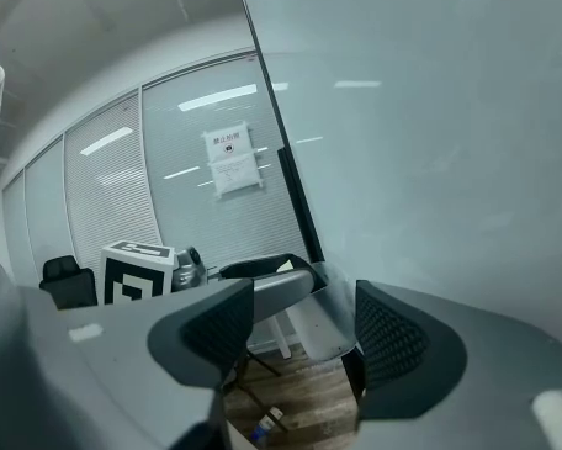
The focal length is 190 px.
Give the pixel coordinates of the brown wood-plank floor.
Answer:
(291, 402)

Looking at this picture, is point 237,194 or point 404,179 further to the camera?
point 237,194

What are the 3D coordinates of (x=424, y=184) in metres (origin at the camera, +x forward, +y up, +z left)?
(0.064, 0.016, -0.060)

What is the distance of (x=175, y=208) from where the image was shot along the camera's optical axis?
49.00 inches

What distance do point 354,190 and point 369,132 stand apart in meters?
0.047

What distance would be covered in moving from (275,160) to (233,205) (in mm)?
414

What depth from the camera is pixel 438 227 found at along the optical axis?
0.210ft

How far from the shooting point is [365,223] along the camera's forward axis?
0.414 ft

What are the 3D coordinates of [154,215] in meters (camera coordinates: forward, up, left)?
(1.241, 0.046, 0.912)

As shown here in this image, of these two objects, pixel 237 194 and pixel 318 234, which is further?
pixel 237 194

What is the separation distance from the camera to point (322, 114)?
12.6cm

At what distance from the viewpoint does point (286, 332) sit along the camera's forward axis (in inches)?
53.24

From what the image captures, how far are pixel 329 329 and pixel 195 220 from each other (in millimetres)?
1256

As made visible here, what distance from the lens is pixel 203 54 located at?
1.092 metres

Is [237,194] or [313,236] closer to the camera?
[313,236]

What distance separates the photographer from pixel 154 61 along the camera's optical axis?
3.563ft

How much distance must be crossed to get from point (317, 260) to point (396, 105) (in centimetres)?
23.5

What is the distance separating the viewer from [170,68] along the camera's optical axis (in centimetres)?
110.2
